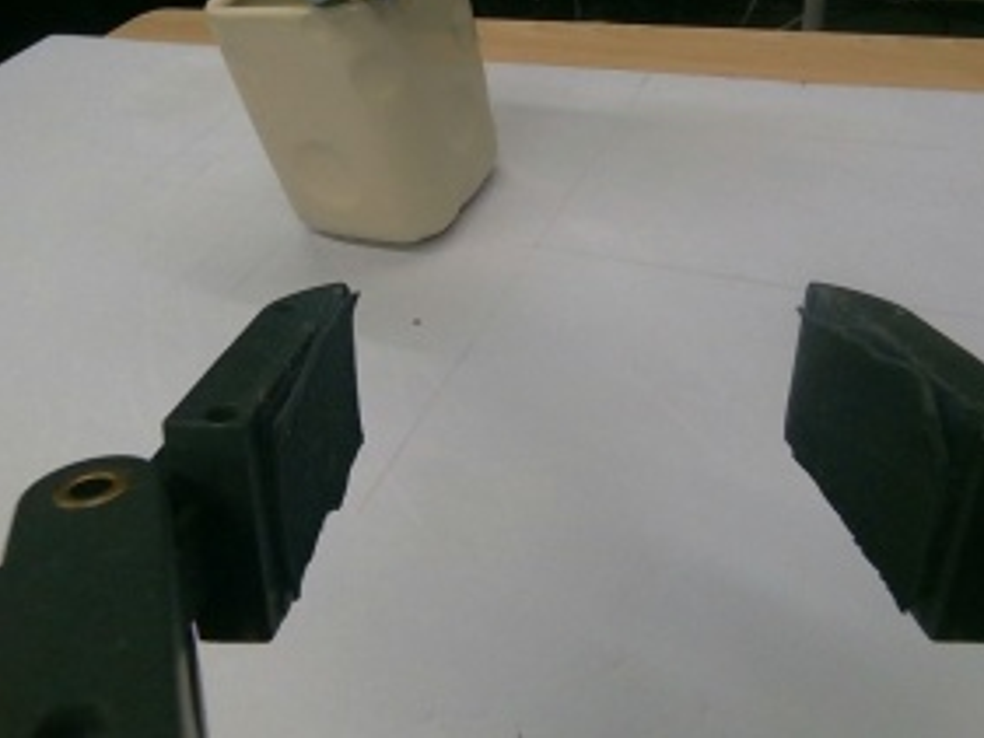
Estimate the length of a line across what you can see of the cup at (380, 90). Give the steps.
Actual span ≈ 9.4 cm
Edge pixels: (252, 119), (480, 68)
Apparent span = √((480 − 252)² + (119 − 68)²) = 234 px
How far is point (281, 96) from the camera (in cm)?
28.7
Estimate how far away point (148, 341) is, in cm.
31.7
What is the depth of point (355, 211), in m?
0.32
